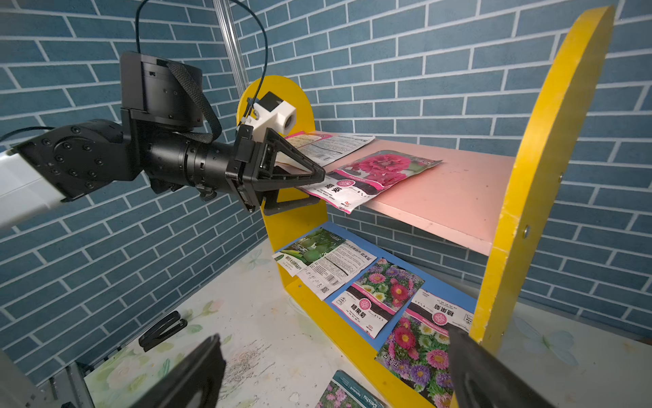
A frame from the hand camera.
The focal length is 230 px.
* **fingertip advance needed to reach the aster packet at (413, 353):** 0.180m
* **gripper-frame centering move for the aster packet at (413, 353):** Right by 0.136m and down by 0.277m
